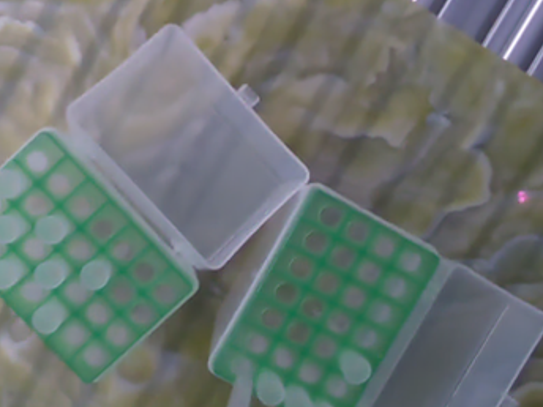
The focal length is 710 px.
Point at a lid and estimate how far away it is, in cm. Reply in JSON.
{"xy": [176, 139], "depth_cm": 52.7}
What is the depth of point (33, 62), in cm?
51.8
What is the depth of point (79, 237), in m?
0.396
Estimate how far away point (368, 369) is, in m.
0.405
